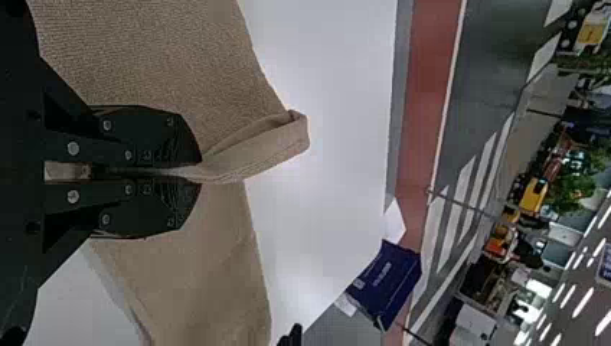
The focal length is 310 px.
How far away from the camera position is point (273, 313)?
0.569 meters

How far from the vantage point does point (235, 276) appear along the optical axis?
422 millimetres

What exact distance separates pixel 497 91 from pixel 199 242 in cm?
525.9

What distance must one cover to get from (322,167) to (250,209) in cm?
14.7

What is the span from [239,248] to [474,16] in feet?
11.699

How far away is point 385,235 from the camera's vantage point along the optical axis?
2519 mm

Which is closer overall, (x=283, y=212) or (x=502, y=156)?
(x=283, y=212)

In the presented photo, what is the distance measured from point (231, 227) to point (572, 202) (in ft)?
37.949

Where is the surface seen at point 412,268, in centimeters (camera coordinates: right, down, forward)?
(74.8, 67.9, 217.2)

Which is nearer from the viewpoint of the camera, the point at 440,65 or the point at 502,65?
the point at 440,65

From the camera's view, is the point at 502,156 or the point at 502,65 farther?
the point at 502,156

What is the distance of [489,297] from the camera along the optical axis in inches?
324.37

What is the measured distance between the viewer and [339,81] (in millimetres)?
473

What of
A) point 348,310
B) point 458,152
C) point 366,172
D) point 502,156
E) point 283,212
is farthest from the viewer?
point 502,156

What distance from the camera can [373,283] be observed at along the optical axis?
2.194 m

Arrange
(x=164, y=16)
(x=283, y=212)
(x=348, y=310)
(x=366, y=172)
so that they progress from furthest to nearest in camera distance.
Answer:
(x=348, y=310), (x=366, y=172), (x=283, y=212), (x=164, y=16)

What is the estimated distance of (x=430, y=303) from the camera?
6.007 m

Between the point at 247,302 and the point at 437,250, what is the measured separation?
5.150m

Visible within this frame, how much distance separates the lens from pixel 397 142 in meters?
2.607

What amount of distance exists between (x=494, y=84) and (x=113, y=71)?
5028mm

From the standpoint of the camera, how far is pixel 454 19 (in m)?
2.767

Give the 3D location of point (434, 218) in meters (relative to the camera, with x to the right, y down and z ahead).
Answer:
(1.765, 0.641, 4.266)

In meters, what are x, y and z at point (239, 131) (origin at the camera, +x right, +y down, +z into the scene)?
(-0.074, -0.045, 0.351)
